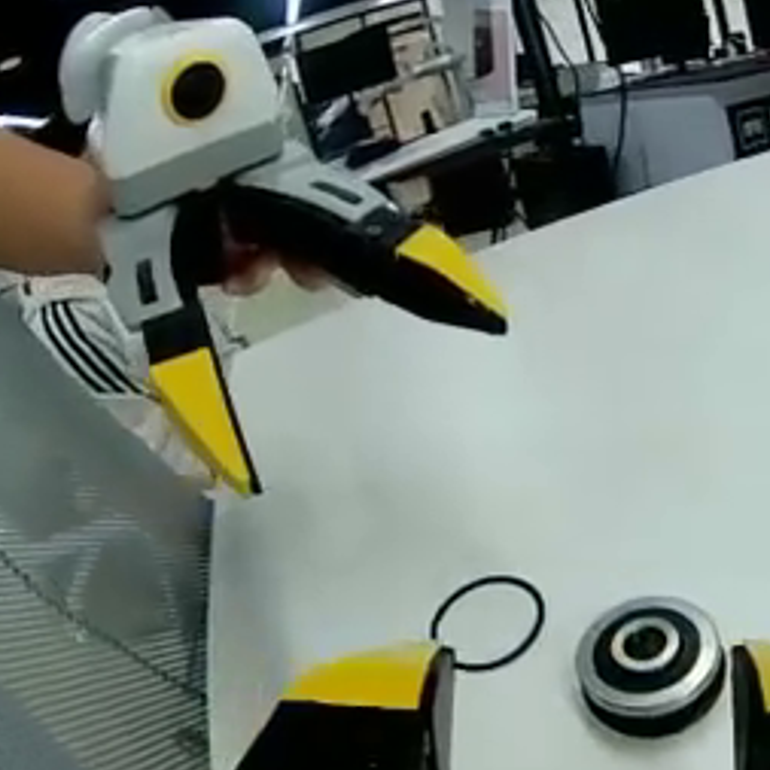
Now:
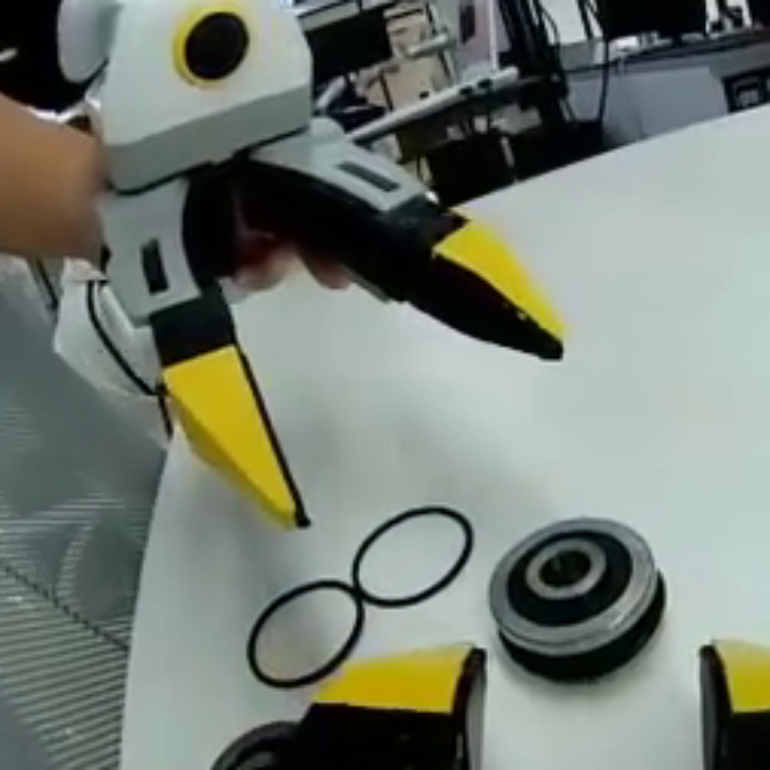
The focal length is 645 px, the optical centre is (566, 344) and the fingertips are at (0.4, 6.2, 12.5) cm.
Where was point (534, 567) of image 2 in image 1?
[617, 641]
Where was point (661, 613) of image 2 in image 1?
[723, 677]
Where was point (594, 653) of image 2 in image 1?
[668, 716]
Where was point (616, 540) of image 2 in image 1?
[686, 617]
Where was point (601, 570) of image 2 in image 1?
[675, 646]
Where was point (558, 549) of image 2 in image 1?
[637, 625]
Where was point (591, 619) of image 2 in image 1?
[667, 688]
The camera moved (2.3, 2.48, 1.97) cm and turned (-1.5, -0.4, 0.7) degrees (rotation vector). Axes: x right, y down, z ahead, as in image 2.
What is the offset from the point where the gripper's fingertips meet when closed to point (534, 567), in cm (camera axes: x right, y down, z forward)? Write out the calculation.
Same point in image 1: (617, 641)
Lens distortion: too large to triangulate
Depth ≈ 15.1 cm
Right of the camera ≈ -0.8 cm
Down from the camera ≈ 5.5 cm
From the fingertips = (right, down, depth) - fingertips = (-0.8, 5.5, 15.1) - (0.4, 6.2, 12.5) = (-1.2, -0.7, 2.6) cm
Would the fingertips close on that exact spot? no
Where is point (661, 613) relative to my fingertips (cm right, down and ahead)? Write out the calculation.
Same point in image 1: (723, 677)
Lens distortion: too large to triangulate
Depth ≈ 14.5 cm
Right of the camera ≈ 2.3 cm
Down from the camera ≈ 6.5 cm
From the fingertips = (right, down, depth) - fingertips = (2.3, 6.5, 14.5) - (0.4, 6.2, 12.5) = (1.9, 0.3, 2.0) cm
Would the fingertips close on that exact spot? no
